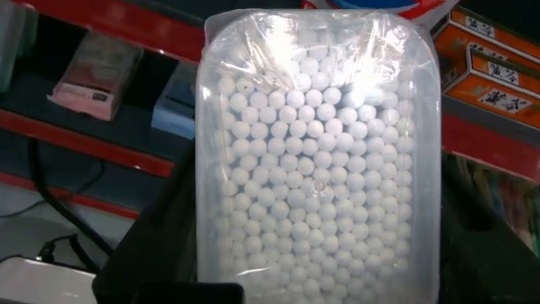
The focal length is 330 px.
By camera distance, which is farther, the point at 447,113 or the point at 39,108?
the point at 39,108

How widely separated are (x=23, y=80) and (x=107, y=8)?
0.516 meters

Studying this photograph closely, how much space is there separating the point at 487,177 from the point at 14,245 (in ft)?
4.561

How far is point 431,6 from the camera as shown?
0.289m

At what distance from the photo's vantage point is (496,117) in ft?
1.186

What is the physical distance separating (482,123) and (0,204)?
132.1cm

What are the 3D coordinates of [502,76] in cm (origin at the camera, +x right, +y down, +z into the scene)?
(23.7, -7.7, 32.5)

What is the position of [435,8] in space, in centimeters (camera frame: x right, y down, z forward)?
(15.1, -13.1, 29.2)

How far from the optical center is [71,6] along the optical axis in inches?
12.81

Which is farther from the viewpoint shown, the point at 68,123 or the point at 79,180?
the point at 79,180

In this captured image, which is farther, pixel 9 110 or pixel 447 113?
pixel 9 110

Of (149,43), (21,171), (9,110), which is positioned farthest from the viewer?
(21,171)

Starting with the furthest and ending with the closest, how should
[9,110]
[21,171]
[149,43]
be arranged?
[21,171] → [9,110] → [149,43]

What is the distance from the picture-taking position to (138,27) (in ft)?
1.087

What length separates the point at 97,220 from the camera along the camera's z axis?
3.547ft

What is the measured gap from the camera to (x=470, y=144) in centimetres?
36.6

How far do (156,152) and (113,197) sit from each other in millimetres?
448

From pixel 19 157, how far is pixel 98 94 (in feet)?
1.768

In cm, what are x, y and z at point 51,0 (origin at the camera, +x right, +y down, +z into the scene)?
(-21.4, -14.9, 32.4)

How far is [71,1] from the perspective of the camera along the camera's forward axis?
1.058 ft

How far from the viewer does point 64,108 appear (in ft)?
2.283

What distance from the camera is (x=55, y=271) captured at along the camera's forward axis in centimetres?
87.9

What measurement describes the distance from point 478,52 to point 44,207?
124.6cm
